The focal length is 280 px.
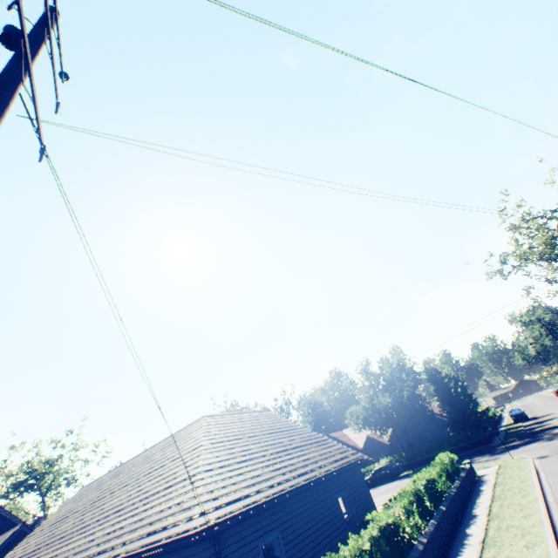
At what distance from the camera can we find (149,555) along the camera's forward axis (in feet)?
24.3

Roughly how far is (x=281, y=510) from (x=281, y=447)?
394cm

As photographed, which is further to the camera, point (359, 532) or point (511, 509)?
point (511, 509)

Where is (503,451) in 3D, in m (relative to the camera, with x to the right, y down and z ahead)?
(19.29, 14.79, 23.97)

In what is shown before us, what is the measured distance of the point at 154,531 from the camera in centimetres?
826

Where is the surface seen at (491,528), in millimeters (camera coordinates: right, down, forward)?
(7841, 9226, 10305)

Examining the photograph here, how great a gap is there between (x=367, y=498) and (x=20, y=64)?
18.3 m

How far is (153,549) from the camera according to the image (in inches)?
304

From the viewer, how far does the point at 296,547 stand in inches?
361

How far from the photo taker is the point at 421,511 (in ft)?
38.3

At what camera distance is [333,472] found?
12.4 m

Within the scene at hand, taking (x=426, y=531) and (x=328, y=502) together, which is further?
(x=328, y=502)

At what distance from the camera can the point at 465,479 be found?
1658cm

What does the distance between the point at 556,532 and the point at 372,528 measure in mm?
5718

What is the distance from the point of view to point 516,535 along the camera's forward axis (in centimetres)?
913

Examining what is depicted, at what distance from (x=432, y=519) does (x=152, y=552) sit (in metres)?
10.3

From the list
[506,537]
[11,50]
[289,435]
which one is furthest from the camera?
[289,435]

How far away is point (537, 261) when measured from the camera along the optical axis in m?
36.2

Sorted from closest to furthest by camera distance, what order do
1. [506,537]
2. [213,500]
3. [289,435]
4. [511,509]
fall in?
[213,500] < [506,537] < [511,509] < [289,435]

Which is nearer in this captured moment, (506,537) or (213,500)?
(213,500)

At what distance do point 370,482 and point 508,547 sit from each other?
1127 inches

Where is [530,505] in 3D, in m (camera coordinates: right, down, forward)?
(9.93, 8.93, 11.02)

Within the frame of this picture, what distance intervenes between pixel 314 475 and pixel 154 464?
8.10 m
